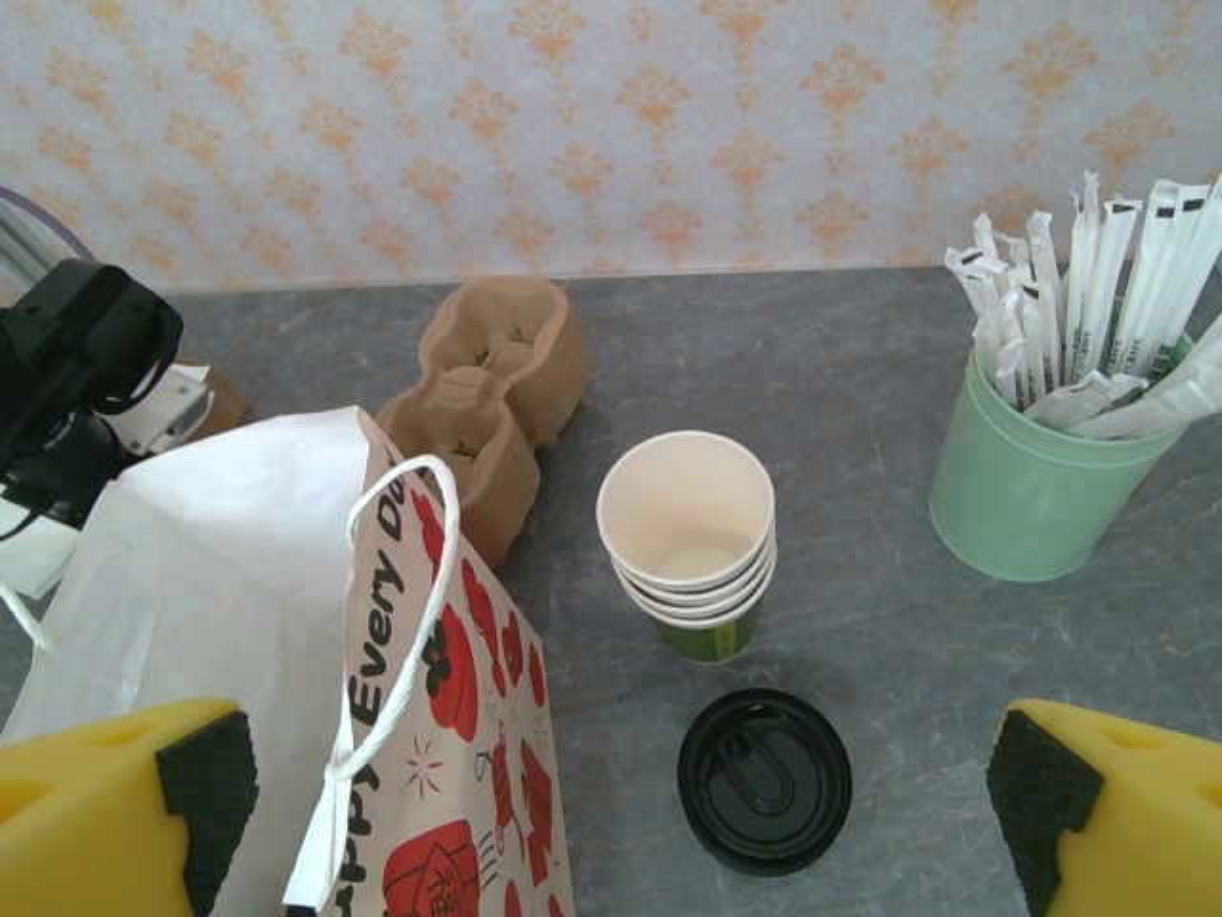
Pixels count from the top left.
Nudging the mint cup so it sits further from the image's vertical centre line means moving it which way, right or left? Right.
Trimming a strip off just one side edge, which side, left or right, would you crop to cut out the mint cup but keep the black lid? Right.
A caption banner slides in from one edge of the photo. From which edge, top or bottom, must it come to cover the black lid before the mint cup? Bottom.
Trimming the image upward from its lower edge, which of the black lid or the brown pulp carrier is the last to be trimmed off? The brown pulp carrier.
